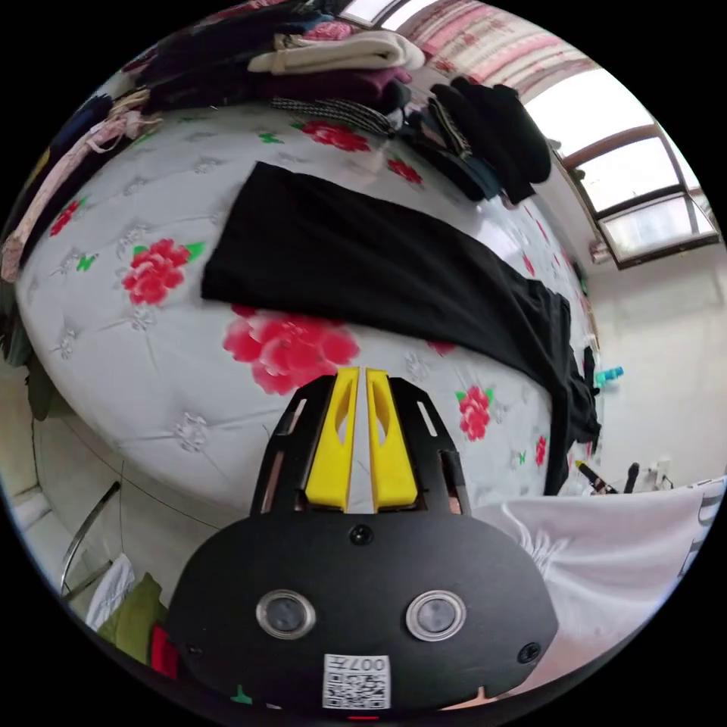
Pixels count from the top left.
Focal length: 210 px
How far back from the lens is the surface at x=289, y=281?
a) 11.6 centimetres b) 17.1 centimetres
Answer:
b) 17.1 centimetres
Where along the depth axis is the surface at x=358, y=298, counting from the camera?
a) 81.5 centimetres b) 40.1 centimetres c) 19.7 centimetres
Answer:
c) 19.7 centimetres
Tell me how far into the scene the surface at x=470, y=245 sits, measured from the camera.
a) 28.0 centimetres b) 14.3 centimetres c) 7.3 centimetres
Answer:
a) 28.0 centimetres
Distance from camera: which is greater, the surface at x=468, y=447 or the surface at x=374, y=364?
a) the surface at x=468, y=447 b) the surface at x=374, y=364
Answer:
a) the surface at x=468, y=447
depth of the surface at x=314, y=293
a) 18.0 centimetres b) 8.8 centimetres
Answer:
a) 18.0 centimetres
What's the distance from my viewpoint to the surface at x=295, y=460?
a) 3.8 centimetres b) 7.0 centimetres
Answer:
b) 7.0 centimetres
